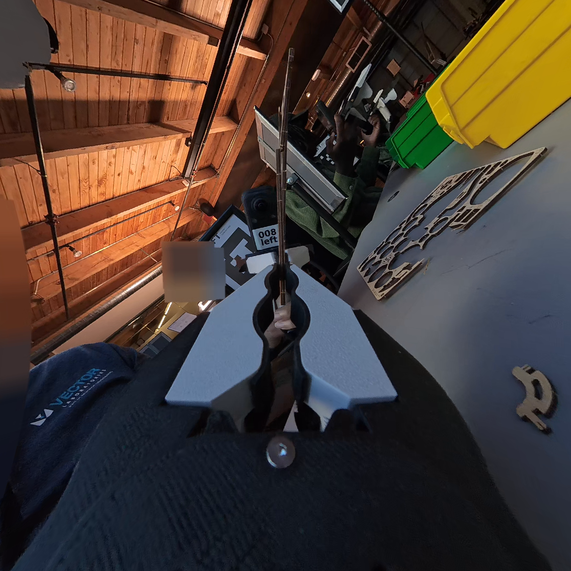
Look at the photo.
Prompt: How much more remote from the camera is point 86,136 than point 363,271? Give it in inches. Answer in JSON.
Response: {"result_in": 91.5}

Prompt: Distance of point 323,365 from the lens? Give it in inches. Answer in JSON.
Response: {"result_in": 2.9}

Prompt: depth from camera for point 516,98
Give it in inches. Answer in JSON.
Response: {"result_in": 9.3}

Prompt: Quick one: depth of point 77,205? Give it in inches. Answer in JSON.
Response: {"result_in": 136.3}

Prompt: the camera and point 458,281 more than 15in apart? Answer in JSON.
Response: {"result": false}

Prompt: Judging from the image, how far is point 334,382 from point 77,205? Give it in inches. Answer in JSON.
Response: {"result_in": 184.6}

